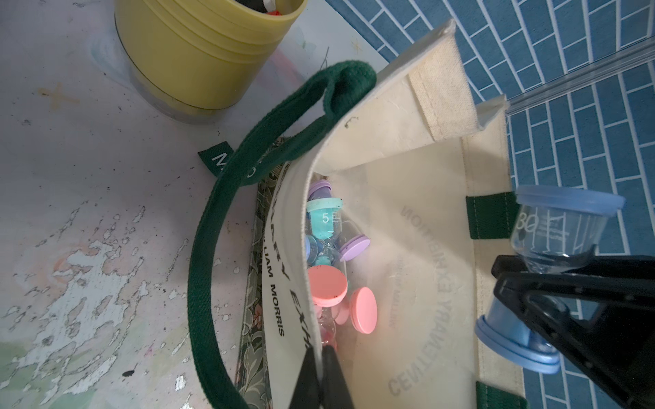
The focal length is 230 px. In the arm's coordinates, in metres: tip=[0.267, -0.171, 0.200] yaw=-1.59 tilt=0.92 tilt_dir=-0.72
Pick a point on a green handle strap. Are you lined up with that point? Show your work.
Green handle strap: pixel (344, 81)
Where the gripper would land if lowered straight down: (203, 290)
Offset right in the image ≈ -0.005 m (measured in the arm's xy plane; from this camera angle, the point appears right of the landing spot)
Offset up in the image ≈ 0.099 m
Image right, in the arm's axes = (cos(yaw), sin(yaw)) = (cos(-1.59), sin(-1.59)) = (-0.019, -1.000)
Image up, in the arm's axes = (-sin(yaw), cos(yaw)) = (1.000, -0.019)
Move = offset right · image right + offset up · image up = -0.005 · (-0.019, -1.000) + 0.099 · (1.000, -0.019) = (0.099, 0.003) m
Target = tip + move = (0.267, -0.171) + (0.099, 0.003) = (0.366, -0.168) m
Distance to move = √(0.099² + 0.003²) = 0.099 m
Lined up (within 0.02 m)? 0.099 ≥ 0.02, so no
